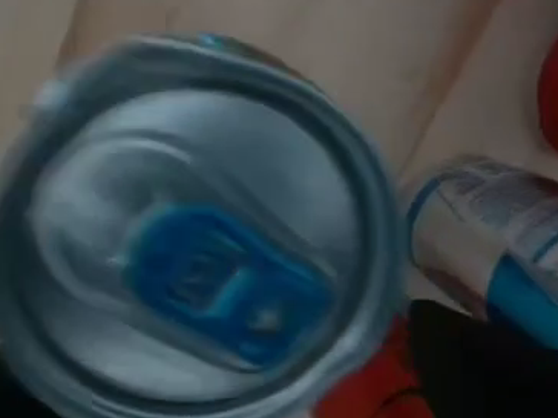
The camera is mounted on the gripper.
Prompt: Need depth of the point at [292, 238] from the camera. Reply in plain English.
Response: The distance between the camera and the point at [292, 238] comes out to 8.1 cm.

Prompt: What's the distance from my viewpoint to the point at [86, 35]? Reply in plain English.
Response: In this image, the depth of the point at [86, 35] is roughly 16.9 cm.

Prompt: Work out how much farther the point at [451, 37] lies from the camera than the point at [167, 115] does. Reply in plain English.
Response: The point at [451, 37] is farther from the camera than the point at [167, 115] by 12.3 cm.

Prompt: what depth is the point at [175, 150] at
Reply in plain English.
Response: The camera is separated from the point at [175, 150] by 7.6 cm.

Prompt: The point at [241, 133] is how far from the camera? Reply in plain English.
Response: The point at [241, 133] sits 7.9 cm from the camera.

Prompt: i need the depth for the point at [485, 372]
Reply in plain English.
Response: Measured from the camera, the point at [485, 372] is 8.4 cm away.

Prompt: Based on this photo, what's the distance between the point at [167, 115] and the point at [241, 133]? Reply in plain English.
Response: The direct distance between the point at [167, 115] and the point at [241, 133] works out to 1.2 cm.

